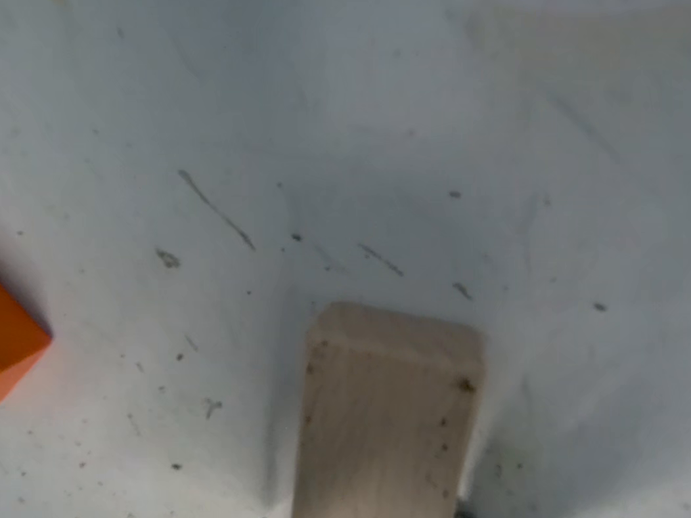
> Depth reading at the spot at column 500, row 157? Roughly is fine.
7 centimeters
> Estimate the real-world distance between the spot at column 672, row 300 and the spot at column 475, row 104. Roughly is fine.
4 centimeters
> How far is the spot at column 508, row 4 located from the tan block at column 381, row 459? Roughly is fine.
7 centimeters
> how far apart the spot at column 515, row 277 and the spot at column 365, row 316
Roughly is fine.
3 centimeters
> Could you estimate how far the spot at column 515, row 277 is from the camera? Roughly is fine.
7 centimeters
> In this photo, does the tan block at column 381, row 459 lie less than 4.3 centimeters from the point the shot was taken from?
No
